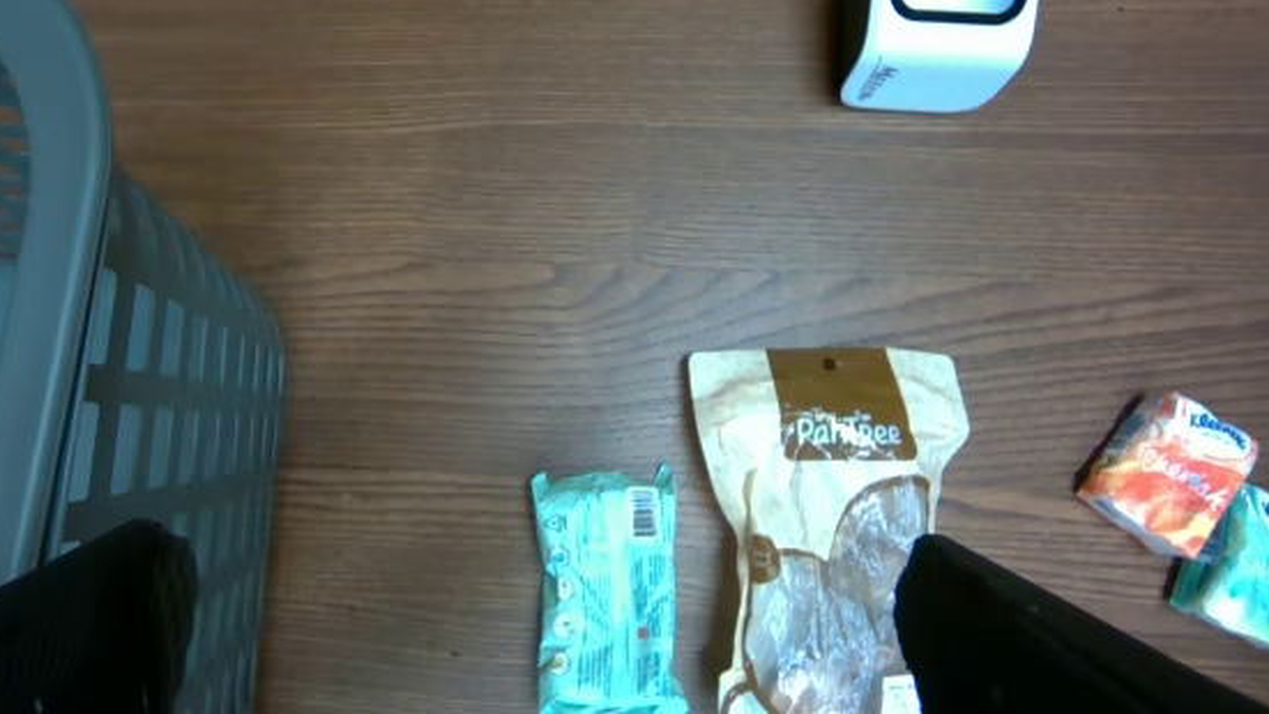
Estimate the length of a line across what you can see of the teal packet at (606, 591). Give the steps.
Actual size ≈ 6.7 cm
Endpoints: (545, 593), (674, 589)
Apparent size = √((674 − 545)² + (593 − 589)²) = 129 px
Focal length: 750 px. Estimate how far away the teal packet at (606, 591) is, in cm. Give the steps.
Depth = focal length × actual size / apparent size = 750 × 6.7 / 129 = 39.0 cm
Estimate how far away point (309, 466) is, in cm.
42.2
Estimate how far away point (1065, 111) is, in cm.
45.5
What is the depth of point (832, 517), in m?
0.380
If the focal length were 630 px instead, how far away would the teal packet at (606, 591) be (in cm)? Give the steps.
Depth = focal length × actual size / apparent size = 630 × 6.7 / 129 = 32.7 cm
